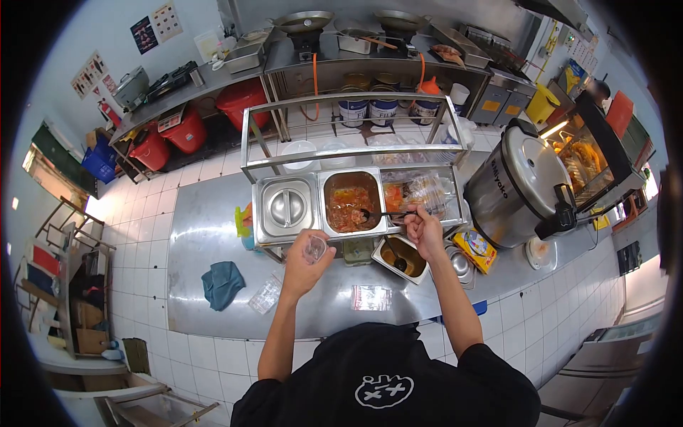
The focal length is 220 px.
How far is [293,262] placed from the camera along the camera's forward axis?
0.39 meters

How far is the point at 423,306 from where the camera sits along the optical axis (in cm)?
151.4

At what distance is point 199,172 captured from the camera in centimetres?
201.2

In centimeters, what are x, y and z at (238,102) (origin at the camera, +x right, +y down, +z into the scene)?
(-95.4, -109.3, 167.2)

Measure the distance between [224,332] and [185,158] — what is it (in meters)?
2.20

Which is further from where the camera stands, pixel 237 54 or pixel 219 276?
pixel 237 54

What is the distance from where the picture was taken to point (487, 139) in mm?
2139

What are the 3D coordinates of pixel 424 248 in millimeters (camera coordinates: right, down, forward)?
(196, 69, 479)

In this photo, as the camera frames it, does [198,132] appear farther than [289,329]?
Yes

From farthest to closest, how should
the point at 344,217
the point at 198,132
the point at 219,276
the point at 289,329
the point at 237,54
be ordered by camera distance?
the point at 198,132
the point at 237,54
the point at 219,276
the point at 344,217
the point at 289,329

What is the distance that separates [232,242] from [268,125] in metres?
1.52

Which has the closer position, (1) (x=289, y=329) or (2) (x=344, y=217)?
(1) (x=289, y=329)

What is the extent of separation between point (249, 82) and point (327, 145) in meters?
1.36

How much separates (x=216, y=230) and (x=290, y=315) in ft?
1.97

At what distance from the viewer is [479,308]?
3.030 ft

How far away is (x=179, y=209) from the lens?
2.728ft

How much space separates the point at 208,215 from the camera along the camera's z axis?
0.82m

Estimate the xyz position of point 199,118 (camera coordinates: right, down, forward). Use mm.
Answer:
(-1533, -1087, 1823)

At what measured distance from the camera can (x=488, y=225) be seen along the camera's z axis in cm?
71.7

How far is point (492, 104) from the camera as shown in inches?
67.81

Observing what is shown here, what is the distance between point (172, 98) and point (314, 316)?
2.38 m

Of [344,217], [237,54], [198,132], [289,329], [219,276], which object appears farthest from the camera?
[198,132]

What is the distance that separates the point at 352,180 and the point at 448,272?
0.39m
